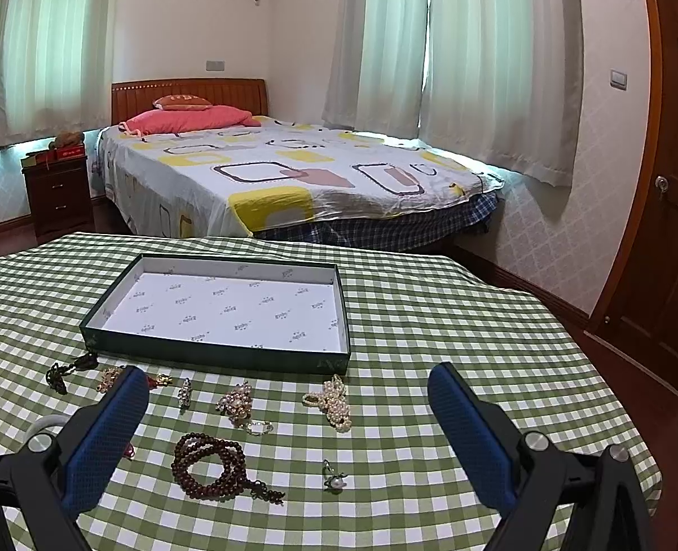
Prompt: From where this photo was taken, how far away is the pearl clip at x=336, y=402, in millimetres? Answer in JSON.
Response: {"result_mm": 337}

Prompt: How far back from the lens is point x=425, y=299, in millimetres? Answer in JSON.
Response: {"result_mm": 572}

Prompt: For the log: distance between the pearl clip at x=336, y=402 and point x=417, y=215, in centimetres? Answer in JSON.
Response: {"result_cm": 95.8}

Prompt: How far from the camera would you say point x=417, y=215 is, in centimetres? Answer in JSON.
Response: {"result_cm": 118.8}

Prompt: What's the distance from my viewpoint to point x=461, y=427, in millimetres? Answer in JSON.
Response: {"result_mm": 91}

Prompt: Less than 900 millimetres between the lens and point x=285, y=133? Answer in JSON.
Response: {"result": false}

